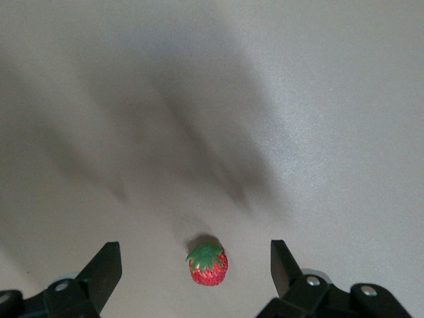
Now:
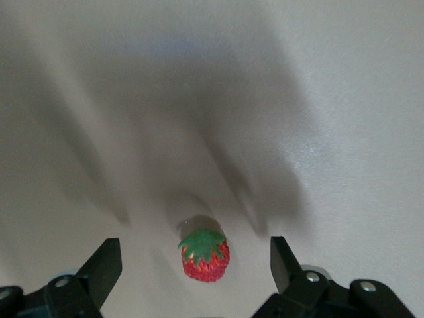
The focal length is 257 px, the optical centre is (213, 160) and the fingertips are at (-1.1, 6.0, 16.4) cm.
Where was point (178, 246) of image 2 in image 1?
[186, 259]
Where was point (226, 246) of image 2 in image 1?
[224, 256]
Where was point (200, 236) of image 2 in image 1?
[203, 249]
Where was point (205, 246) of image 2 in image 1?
[207, 258]
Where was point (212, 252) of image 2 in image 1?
[213, 262]
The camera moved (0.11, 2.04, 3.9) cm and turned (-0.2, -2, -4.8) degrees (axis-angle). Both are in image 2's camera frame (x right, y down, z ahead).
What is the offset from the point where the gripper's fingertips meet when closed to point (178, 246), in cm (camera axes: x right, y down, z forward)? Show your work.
Match in image 1: (186, 259)
Lens distortion: small
Corrected for the turn = (186, 259) rotated by (0.2, 2, 4.8) degrees = (187, 255)
Parallax in x = 187 - 178 = 9 px, too small to triangulate
Depth ≈ 15.6 cm
Right of the camera = (x - centre x) * depth / focal length = (178 - 213) * 15.6 / 257 = -2.1 cm
Down from the camera = (y - centre y) * depth / focal length = (246 - 160) * 15.6 / 257 = 5.2 cm
From the fingertips = (right, down, depth) - fingertips = (-2.1, 5.2, 15.6) - (-1.1, 6.0, 16.4) = (-1.0, -0.8, -0.8) cm
If I closed now, would that point be between the fingertips? yes
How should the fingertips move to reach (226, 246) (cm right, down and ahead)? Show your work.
Match in image 1: (224, 256)
Lens distortion: small
Corrected for the turn = (224, 256) rotated by (0.2, 2, 4.8) degrees = (225, 256)
Parallax in y = 256 - 246 = 10 px
Pixels from centre = 256 - 160 = 96 px
Depth = (focal length * move down - pixels from centre * move ahead) / parallax = (257 * 2.04 - 96 * 3.9) / 10 = (524.28 - 374.4) / 10 = 149.88 / 10 = 15.0 cm
Right of the camera = (x - centre x) * depth / focal length = (226 - 213) * 15.0 / 257 = 0.8 cm
Down from the camera = (y - centre y) * depth / focal length = (246 - 160) * 15.0 / 257 = 5.0 cm
From the fingertips = (right, down, depth) - fingertips = (0.8, 5.0, 15.0) - (-1.1, 6.0, 16.4) = (1.9, -1.0, -1.4) cm
If I closed now, would that point be between the fingertips? maybe
